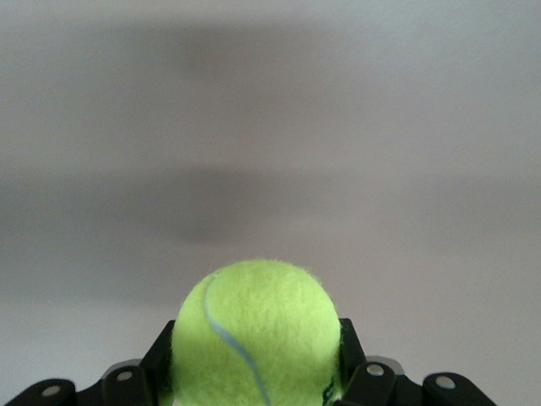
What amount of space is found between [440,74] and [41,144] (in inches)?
11.69

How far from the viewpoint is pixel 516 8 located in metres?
0.213

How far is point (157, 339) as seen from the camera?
138 mm

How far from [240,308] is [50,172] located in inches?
9.80

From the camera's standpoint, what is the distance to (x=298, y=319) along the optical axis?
0.394 ft

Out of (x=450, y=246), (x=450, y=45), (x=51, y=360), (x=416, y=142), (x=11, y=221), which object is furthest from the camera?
(x=51, y=360)

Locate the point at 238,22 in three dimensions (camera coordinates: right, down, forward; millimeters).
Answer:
(-20, -116, 233)

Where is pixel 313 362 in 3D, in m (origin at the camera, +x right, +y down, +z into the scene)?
(0.014, 0.052, 0.117)

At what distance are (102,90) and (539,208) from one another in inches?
13.33

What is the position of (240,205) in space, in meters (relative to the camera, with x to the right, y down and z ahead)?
(-0.024, 0.002, 0.294)

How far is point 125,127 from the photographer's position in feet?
0.894

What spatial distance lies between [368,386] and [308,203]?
0.192m

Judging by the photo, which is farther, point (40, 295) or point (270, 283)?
point (40, 295)

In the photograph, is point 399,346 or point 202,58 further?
point 399,346

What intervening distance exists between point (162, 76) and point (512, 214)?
0.282 m

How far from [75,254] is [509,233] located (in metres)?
0.372

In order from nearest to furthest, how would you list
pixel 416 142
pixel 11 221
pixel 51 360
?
pixel 416 142 < pixel 11 221 < pixel 51 360

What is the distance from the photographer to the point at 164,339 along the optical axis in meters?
0.137

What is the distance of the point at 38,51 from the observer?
0.253 metres

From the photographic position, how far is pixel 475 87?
23.6 cm

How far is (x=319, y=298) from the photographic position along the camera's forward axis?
5.12 inches

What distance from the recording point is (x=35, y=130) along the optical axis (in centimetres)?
28.1

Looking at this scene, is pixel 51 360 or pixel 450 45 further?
pixel 51 360
